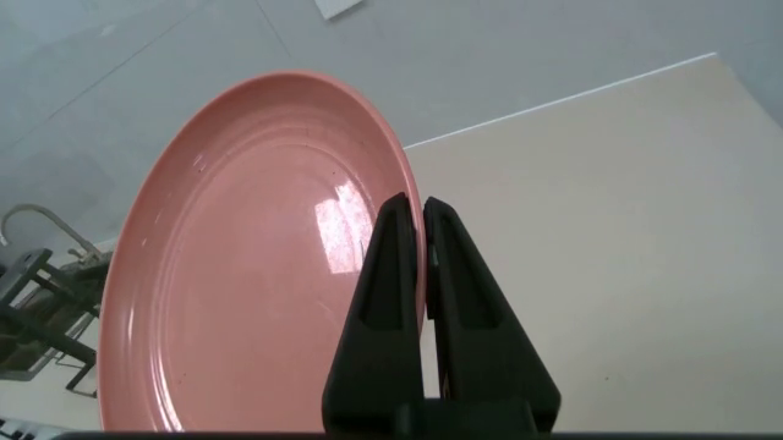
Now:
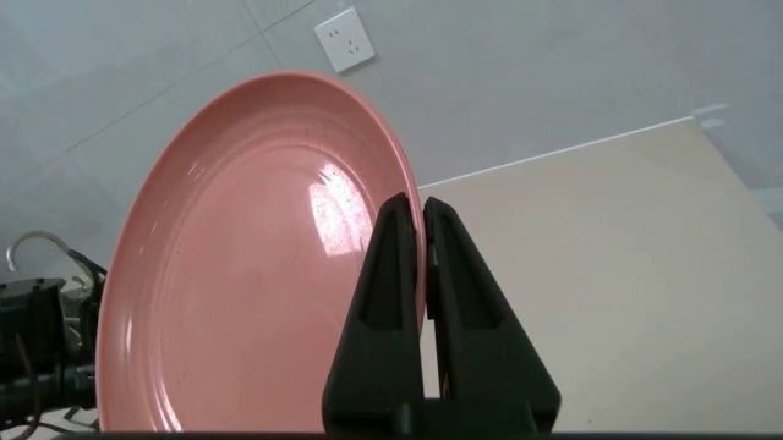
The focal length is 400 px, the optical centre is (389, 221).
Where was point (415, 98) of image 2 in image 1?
[411, 45]
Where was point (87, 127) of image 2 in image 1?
[67, 93]
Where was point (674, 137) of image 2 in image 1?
[694, 76]
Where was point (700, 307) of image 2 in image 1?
[726, 254]
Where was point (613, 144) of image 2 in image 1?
[626, 88]
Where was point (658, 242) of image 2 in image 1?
[678, 187]
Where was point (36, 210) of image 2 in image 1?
[26, 184]
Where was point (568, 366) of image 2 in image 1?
[580, 321]
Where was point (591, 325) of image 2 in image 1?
[605, 278]
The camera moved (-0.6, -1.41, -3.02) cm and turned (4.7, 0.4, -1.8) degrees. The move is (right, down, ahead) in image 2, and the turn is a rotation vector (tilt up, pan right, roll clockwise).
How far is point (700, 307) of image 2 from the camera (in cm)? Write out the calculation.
Match in image 1: (726, 254)
Lens distortion: small
With the camera's turn undone = (726, 254) rotated by (-4.7, -0.4, 1.8) degrees = (723, 298)
Shift in x = 723 − 700 = 23 px
Pixels from centre = 723 − 389 = 334 px
Depth = (focal length × move right − pixels from centre × move ahead) ÷ shift = (400 × (-0.6) − 334 × (-3.02)) ÷ 23 = (-240 − (-1008.68)) ÷ 23 = 768.68 ÷ 23 = 33.4 cm
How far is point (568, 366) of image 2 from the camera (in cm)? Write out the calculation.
Match in image 1: (580, 321)
Lens distortion: small
With the camera's turn undone = (580, 321) rotated by (-4.7, -0.4, 1.8) degrees = (577, 362)
Shift in x = 577 − 568 = 9 px, too small to triangulate
Depth ≈ 33.8 cm
